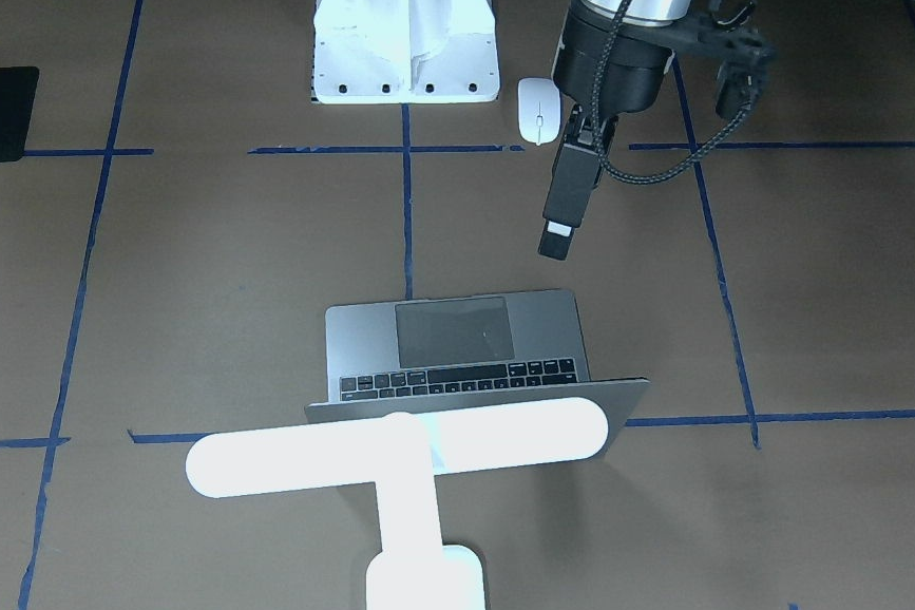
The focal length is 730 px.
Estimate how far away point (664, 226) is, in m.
0.966
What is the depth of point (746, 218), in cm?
97.4
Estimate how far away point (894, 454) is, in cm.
84.9
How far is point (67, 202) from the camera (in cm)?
93.5
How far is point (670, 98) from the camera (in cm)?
105.7
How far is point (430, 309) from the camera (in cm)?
88.5
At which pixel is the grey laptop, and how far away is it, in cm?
(389, 358), 86.1 cm
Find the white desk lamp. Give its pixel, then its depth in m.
(430, 603), 0.435 m
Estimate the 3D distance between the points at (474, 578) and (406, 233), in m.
0.437
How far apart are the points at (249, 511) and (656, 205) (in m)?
0.641
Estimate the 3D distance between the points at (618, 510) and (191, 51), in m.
0.869
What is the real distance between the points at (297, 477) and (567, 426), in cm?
17.9
